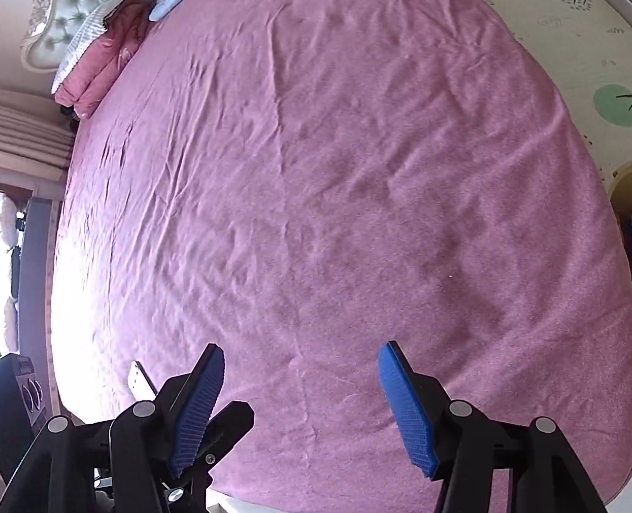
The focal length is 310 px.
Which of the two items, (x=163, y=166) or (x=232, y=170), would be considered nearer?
(x=232, y=170)

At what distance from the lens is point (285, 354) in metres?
0.38

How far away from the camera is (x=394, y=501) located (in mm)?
246

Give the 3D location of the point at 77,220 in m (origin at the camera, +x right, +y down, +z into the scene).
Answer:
(-1.017, -0.168, 1.049)

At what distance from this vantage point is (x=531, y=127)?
261mm

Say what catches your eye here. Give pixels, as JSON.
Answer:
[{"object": "patterned play mat", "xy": [582, 30]}]

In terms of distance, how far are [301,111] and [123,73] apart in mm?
1372

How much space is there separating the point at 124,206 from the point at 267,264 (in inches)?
22.61

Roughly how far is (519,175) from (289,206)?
28.4 centimetres

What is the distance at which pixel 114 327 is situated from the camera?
0.66m

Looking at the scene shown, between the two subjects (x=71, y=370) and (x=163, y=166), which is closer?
(x=163, y=166)

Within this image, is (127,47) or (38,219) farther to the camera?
(38,219)

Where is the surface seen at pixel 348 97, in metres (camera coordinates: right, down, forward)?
(0.046, -0.218, 0.387)

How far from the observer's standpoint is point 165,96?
28.18 inches

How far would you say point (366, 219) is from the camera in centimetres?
34.5

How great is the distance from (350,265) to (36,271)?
2221 millimetres

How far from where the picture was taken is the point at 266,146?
0.45m

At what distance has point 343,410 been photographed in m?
0.32
